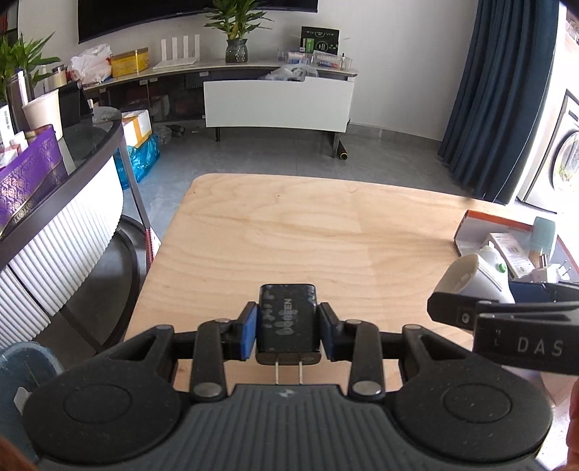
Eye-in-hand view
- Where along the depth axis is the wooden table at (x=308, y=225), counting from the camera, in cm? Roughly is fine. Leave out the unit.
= 32
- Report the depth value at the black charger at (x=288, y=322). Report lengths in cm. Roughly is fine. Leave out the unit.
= 14
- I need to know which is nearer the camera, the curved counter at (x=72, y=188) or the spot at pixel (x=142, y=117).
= curved counter at (x=72, y=188)
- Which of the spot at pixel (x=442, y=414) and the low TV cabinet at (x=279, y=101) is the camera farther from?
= low TV cabinet at (x=279, y=101)
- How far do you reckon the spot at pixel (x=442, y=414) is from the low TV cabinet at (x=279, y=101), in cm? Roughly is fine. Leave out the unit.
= 113
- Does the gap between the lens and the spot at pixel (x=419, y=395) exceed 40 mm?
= yes
